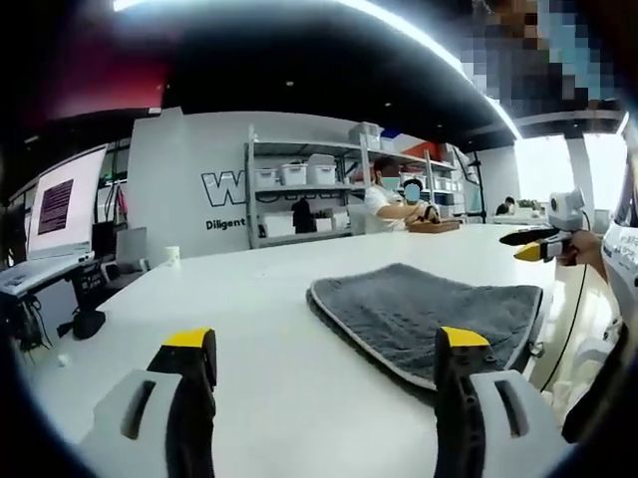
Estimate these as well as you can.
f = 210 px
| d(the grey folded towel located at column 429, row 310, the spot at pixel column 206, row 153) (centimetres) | 302 |
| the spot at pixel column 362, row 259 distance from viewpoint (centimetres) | 69 |
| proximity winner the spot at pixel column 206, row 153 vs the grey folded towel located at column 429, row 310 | grey folded towel located at column 429, row 310 |
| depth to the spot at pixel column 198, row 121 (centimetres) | 228 |
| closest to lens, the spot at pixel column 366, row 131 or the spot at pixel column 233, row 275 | spot at pixel column 233, row 275 |
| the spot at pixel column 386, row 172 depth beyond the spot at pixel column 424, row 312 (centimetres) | 144 |
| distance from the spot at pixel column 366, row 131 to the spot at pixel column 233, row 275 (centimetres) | 293 |
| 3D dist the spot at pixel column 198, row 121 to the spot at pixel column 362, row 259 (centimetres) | 302 |
